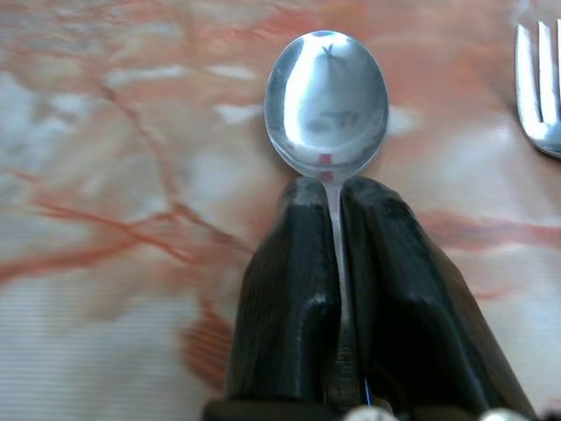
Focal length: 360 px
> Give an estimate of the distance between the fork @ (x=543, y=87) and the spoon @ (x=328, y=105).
Somewhere around 76 mm.
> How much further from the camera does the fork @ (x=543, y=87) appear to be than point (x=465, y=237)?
Roughly 30 mm farther from the camera.
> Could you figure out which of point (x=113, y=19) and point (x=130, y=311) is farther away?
Point (x=113, y=19), I'd say.
